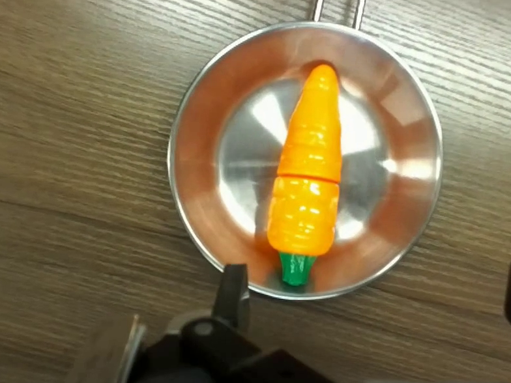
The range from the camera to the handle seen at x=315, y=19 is 9.5 in.
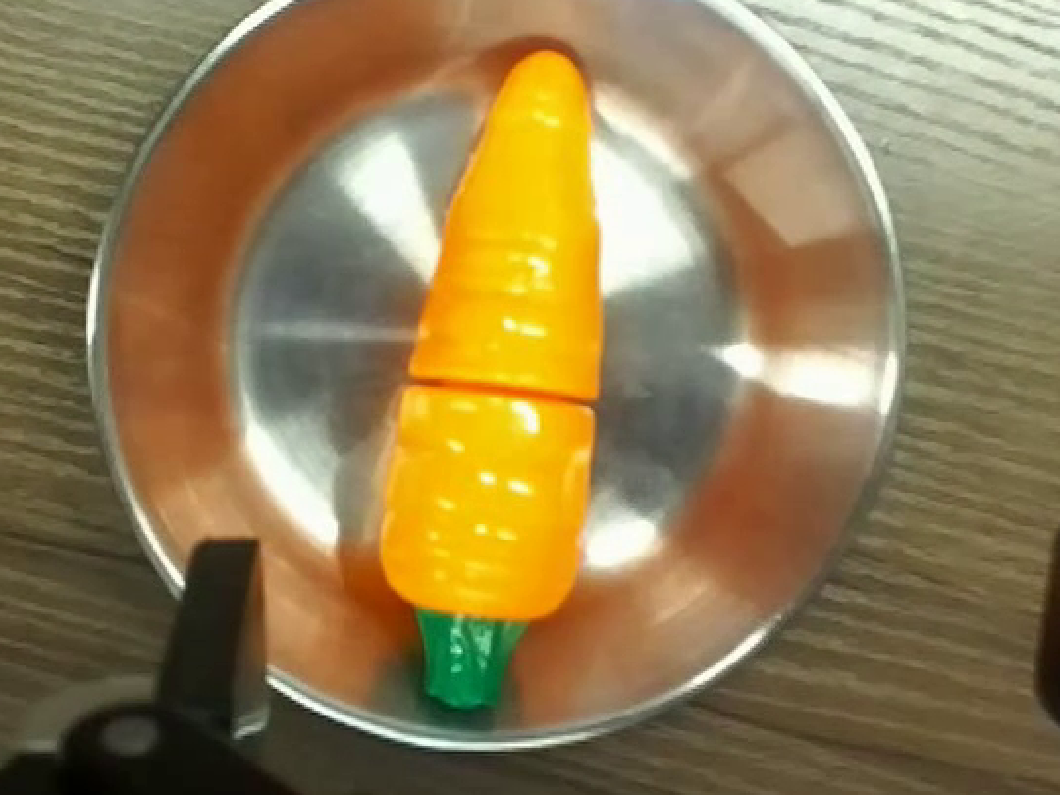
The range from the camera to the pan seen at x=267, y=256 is 10.4 in.
